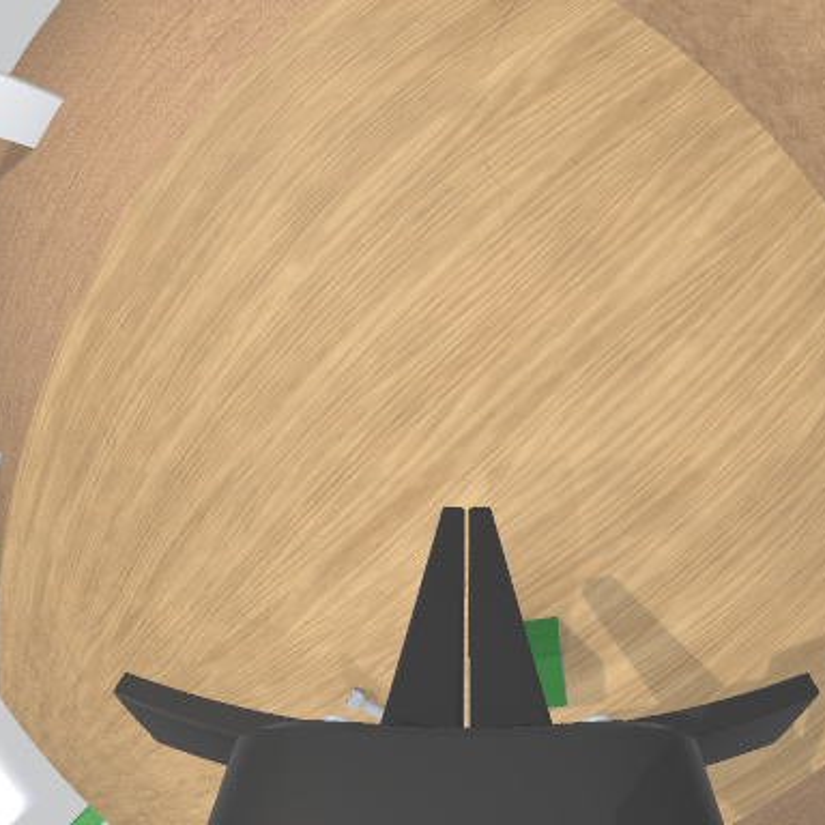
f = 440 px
How far is point [426, 422] in front of your fingers, counting only the gripper's forward direction? -> Approx. 6.7 cm
How far is the bolt at [364, 703] in front of your fingers, counting only the gripper's forward direction? -> Approx. 2.4 cm
How far is point [203, 641] in front of your fingers, counting only the gripper's forward direction? -> Approx. 5.0 cm
How far is point [409, 613] in front of your fingers, counting only the gripper's forward direction? -> Approx. 4.5 cm
The bolt at [364, 703], left or right of the fingertips, and how much? -> Left: 5.6 cm
Where is the bolt at [364, 703] vertically relative to where my hand is pointing, in the wrist camera image? -> Down: 15.1 cm
Which way is point [409, 613] from the gripper, left or right? -> Left
Say whether the arm needs to shift left or right to align with point [426, 422]. -> Left
